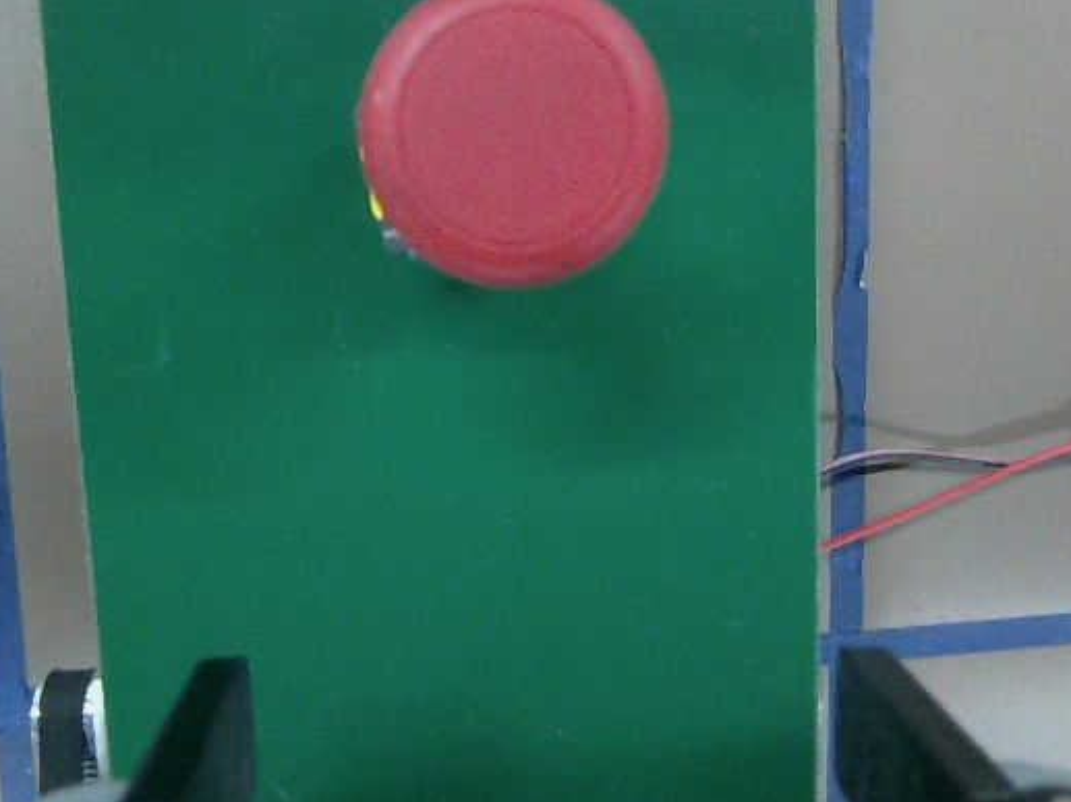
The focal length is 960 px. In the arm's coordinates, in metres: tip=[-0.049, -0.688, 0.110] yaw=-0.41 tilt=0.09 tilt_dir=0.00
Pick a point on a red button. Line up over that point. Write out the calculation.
Red button: at (514, 110)
Spot straight below the gripper: (507, 592)
Error right in the image ≈ -0.003 m
Error up in the image ≈ 0.092 m
Image right, in the arm's axes = (cos(yaw), sin(yaw)) = (cos(-0.41), sin(-0.41)) = (0.917, -0.399)
Image up, in the arm's axes = (-sin(yaw), cos(yaw)) = (0.399, 0.917)
Move = error right * image right + error up * image up = -0.003 * (0.917, -0.399) + 0.092 * (0.399, 0.917) = (0.034, 0.086) m
New position = tip + move = (-0.049, -0.688) + (0.034, 0.086) = (-0.015, -0.602) m
Distance to move = sqrt(0.034^2 + 0.086^2) = 0.092 m
Lined up to begin with (within 0.02 m)? 0.092 >= 0.02, so no
